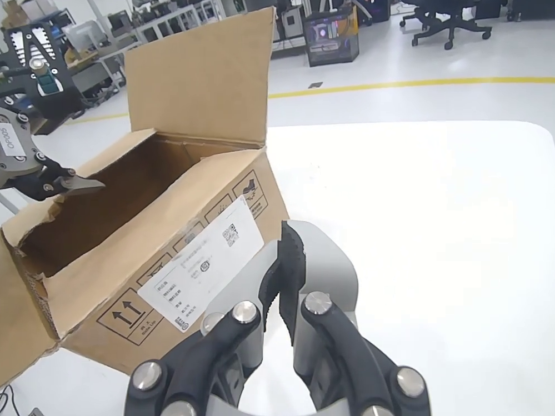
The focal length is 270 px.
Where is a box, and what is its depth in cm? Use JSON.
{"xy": [58, 281], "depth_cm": 22.9}
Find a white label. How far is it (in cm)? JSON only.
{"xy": [181, 289], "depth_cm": 24.1}
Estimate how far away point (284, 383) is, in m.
0.274
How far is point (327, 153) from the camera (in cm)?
51.4
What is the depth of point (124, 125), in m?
3.222
